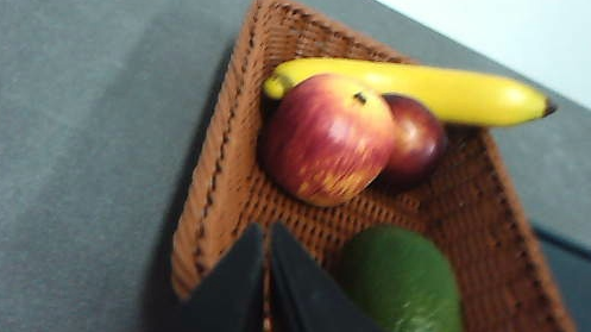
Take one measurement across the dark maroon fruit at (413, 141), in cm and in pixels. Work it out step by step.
Physical span ≈ 5.2 cm
Endpoints: (412, 182), (416, 100)
Span in the image = √((416 − 412)² + (182 − 100)²) = 82 px
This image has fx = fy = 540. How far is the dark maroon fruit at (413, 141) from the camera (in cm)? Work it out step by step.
Depth = focal length × physical span / span in the image = 540 × 5.2 / 82 = 34.2 cm
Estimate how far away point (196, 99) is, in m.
0.36
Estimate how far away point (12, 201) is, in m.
0.24
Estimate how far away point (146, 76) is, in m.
0.36
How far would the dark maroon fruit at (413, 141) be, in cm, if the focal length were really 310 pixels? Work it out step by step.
Depth = focal length × physical span / span in the image = 310 × 5.2 / 82 = 19.7 cm
